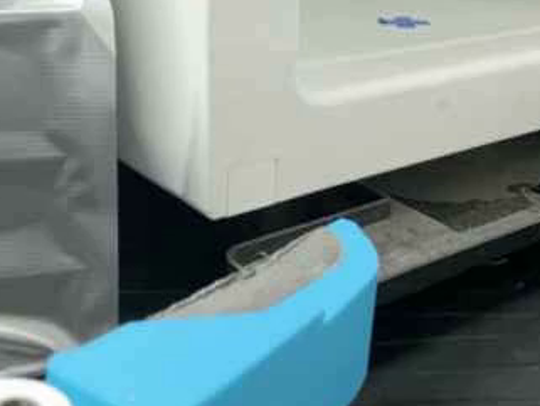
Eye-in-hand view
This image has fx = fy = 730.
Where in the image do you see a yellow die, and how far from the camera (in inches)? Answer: Not in frame.
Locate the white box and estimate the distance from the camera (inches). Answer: 251,76, 9 in
